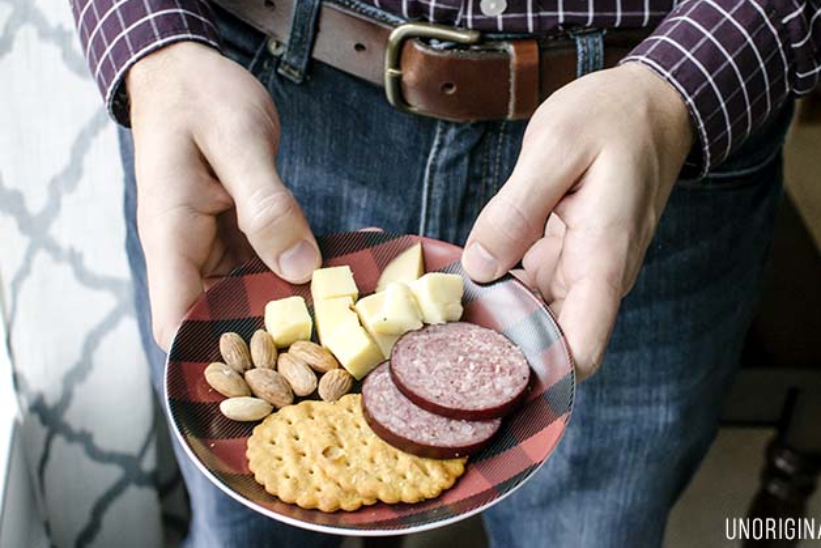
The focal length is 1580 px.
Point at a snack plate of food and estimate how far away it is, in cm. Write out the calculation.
Pixel: (369, 389)
Endpoints: (169, 393), (573, 385)
Size in the image = √((573 - 169)² + (393 - 385)²) = 404 px
Actual size ≈ 16.5 cm
Depth = focal length × actual size / size in the image = 1580 × 16.5 / 404 = 64.5 cm
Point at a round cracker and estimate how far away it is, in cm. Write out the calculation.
Pixel: (383, 462)
Endpoints: (336, 438), (441, 492)
Size in the image = √((441 - 336)² + (492 - 438)²) = 118 px
Actual size ≈ 4.6 cm
Depth = focal length × actual size / size in the image = 1580 × 4.6 / 118 = 61.6 cm
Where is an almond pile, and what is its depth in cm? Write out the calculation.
Pixel: (272, 376)
Endpoints: (203, 376), (349, 374)
Size in the image = √((349 - 203)² + (376 - 374)²) = 146 px
Actual size ≈ 6.0 cm
Depth = focal length × actual size / size in the image = 1580 × 6.0 / 146 = 64.9 cm
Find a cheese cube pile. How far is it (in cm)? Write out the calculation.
Pixel: (381, 309)
Endpoints: (272, 332), (463, 280)
Size in the image = √((463 - 272)² + (332 - 280)²) = 198 px
Actual size ≈ 8.3 cm
Depth = focal length × actual size / size in the image = 1580 × 8.3 / 198 = 66.2 cm
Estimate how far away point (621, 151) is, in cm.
63.6
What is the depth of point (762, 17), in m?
0.68
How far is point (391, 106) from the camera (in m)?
0.71
